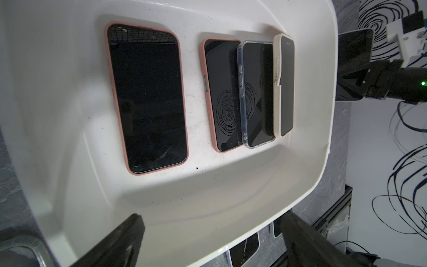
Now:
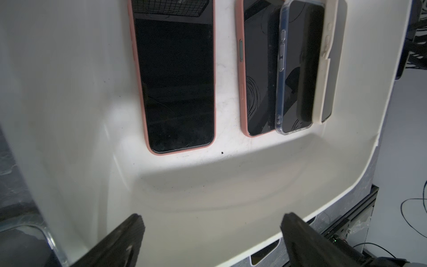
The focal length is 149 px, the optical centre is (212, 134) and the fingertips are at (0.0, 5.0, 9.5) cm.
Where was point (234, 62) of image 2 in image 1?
[202, 92]
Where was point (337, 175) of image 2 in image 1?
[300, 179]
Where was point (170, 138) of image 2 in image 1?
[147, 160]
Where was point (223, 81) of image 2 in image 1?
[193, 108]
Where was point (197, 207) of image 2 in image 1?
[175, 218]
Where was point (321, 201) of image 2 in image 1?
[287, 202]
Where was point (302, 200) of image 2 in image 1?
[272, 202]
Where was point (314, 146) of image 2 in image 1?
[282, 155]
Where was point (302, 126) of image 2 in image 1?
[267, 140]
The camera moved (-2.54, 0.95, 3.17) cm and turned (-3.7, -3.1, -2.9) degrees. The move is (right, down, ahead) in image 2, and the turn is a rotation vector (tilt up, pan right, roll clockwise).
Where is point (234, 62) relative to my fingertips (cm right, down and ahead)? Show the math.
In image 1: (202, 92)
Lens distortion: small
Corrected for the turn = (202, 92) rotated by (3.7, 3.1, 2.9) degrees = (212, 81)
Disparity in x = 212 − 234 = -22 px
Pixels from centre = 212 − 212 = 0 px
Depth = (focal length × move right − pixels from centre × move ahead) ÷ disparity = (149 × (-2.54) − 0 × 3.17) ÷ (-22) = (-378.46 − 0) ÷ (-22) = -378.46 ÷ (-22) = 17.2 cm
Right of the camera ≈ 2.6 cm
Down from the camera ≈ -7.9 cm
Offset = (right, down, depth) − fingertips = (2.6, -7.9, 17.2) − (0.0, 5.0, 9.5) = (2.6, -12.9, 7.7) cm
Would closing now pinch that exact spot? no
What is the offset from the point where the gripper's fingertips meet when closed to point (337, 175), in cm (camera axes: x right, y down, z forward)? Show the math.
In image 1: (300, 179)
Lens distortion: small
Corrected for the turn = (300, 179) rotated by (3.7, 3.1, 2.9) degrees = (307, 175)
Disparity in x = 307 − 337 = -30 px
Pixels from centre = 307 − 212 = 95 px
Depth = (focal length × move right − pixels from centre × move ahead) ÷ disparity = (149 × (-2.54) − 95 × 3.17) ÷ (-30) = (-378.46 − 301.15) ÷ (-30) = -679.61 ÷ (-30) = 22.7 cm
Right of the camera ≈ 19.1 cm
Down from the camera ≈ 5.8 cm
Offset = (right, down, depth) − fingertips = (19.1, 5.8, 22.7) − (0.0, 5.0, 9.5) = (19.1, 0.8, 13.2) cm
Would closing now pinch that exact spot? no
